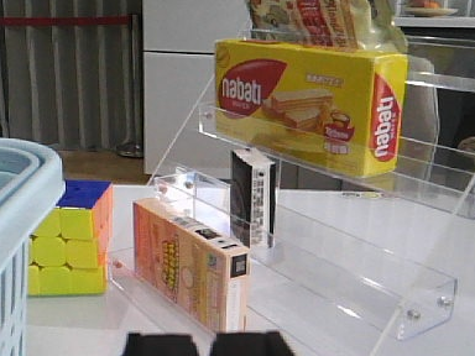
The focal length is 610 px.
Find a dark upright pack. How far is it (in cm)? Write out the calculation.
Location: (255, 195)
Endpoints: (252, 150), (252, 247)
Span in the image = 247 - 150 = 97 px
Real span ≈ 8.2 cm
Distance = focal length · real span / span in the image = 610 · 8.2 / 97 = 51.6 cm
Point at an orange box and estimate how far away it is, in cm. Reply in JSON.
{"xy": [187, 262], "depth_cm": 51.9}
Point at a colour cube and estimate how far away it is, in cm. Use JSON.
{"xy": [74, 246], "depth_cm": 56.3}
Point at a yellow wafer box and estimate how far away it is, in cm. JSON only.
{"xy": [308, 98], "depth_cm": 49.1}
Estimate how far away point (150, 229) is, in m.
0.57
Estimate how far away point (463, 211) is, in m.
0.39
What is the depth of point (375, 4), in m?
0.49
